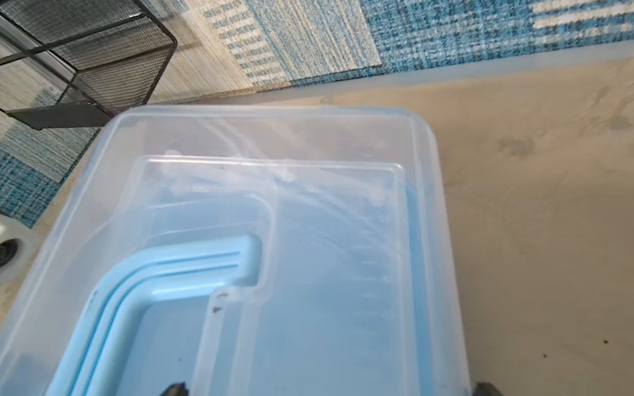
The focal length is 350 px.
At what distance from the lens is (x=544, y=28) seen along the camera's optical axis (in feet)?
0.929

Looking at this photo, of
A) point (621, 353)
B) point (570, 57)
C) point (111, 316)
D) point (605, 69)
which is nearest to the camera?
point (111, 316)

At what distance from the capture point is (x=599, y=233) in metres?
0.188

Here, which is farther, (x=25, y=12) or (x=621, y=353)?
(x=25, y=12)

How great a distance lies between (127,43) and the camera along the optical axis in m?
0.508

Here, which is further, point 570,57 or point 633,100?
point 570,57

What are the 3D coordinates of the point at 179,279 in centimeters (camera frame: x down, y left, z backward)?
(2.9, 5.1, -13.4)

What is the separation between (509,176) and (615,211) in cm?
6.0

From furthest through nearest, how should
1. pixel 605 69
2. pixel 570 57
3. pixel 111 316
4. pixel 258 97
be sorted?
pixel 258 97 → pixel 570 57 → pixel 605 69 → pixel 111 316

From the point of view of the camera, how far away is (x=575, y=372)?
164mm

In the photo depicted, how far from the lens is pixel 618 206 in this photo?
19.0 centimetres

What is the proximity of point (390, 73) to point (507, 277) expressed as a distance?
9.83 inches

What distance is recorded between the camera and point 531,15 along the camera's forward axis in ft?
0.915

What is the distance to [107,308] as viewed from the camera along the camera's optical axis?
128 mm

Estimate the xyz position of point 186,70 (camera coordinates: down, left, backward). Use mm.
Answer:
(-176, 191, -536)

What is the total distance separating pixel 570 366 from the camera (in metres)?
0.166

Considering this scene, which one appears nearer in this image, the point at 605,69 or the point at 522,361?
the point at 522,361

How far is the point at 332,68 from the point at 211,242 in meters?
0.323

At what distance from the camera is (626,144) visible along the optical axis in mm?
205

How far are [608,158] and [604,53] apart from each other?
0.300 ft

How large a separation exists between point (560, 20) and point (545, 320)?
8.81 inches

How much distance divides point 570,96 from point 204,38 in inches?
16.18

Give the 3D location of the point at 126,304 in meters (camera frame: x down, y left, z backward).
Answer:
(0.037, 0.069, -0.130)
